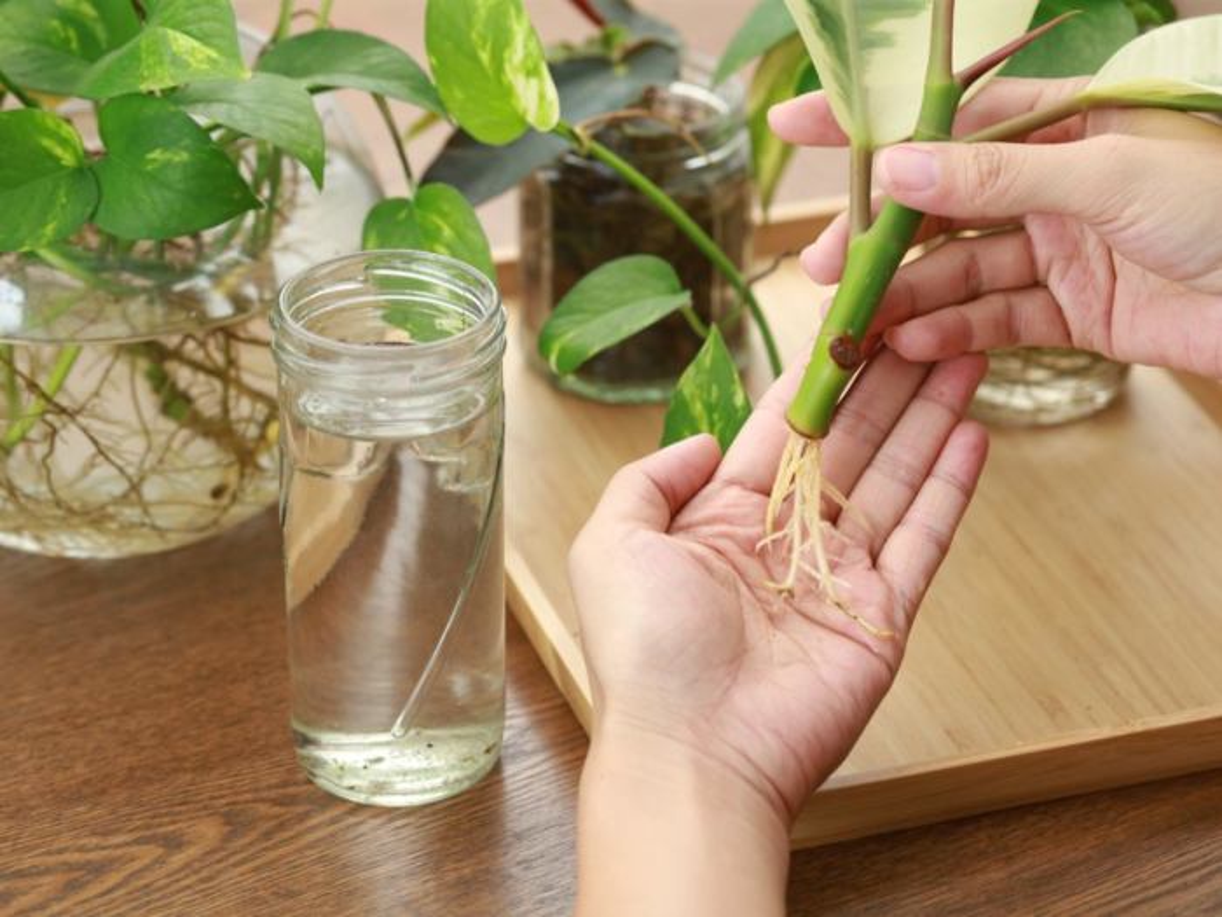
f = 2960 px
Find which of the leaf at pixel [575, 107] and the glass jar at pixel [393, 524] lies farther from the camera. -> the leaf
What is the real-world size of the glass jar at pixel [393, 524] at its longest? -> ~152 mm
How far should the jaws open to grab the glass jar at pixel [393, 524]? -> ~59 mm
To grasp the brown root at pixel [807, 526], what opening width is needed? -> ~28 mm
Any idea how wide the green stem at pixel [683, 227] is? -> ~5 mm
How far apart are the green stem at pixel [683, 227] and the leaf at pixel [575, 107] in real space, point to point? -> ~81 mm
